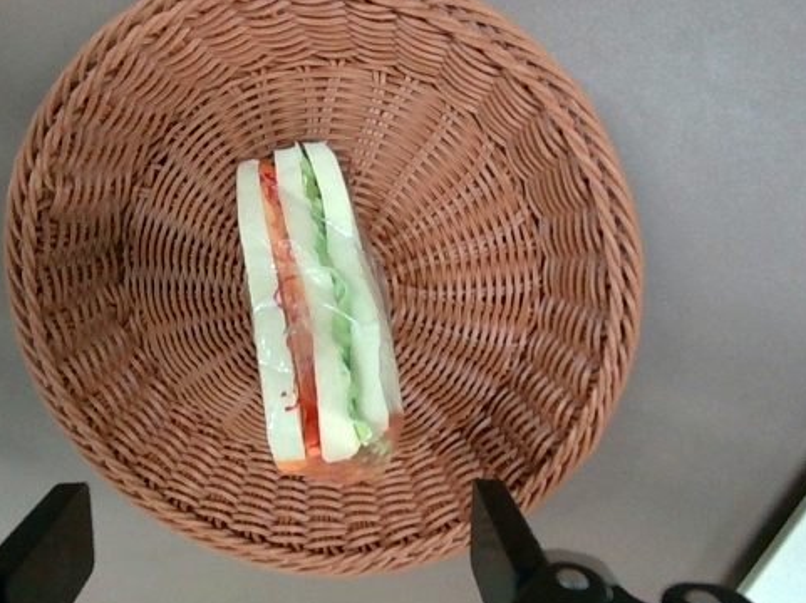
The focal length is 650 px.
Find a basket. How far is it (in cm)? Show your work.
Pixel: (527, 181)
Opposite edges: (12, 309), (636, 220)
Span in pixels = √((636 - 12)² + (309 - 220)²) = 630 px
Physical span ≈ 28.7 cm
Distance = focal length × physical span / span in pixels = 650 × 28.7 / 630 = 29.6 cm
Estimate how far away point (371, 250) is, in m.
0.301
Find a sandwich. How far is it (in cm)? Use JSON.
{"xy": [315, 319], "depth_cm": 25.1}
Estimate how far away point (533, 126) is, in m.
0.277
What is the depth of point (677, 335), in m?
0.336
